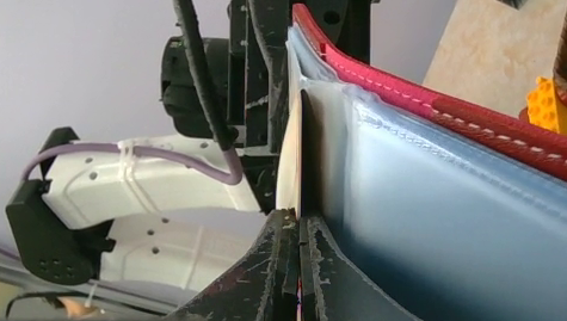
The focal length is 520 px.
In camera coordinates, pixel column 254, row 285 has a depth of 3.5 inches.
distance from pixel column 370, row 313 to pixel column 254, row 285 is roughly 0.9 inches
From the camera's viewpoint, the closer of pixel column 562, row 292 and pixel column 376, row 102 is pixel column 562, row 292.
The camera is separated from pixel column 370, row 313 by 3.0 inches.
The camera is separated from pixel column 447, row 289 by 3.9 inches.
For pixel column 359, row 140 versus pixel column 527, row 297, closer to the camera is pixel column 527, row 297.
The distance separating pixel column 447, row 289 and pixel column 527, row 297 is roughly 0.7 inches.
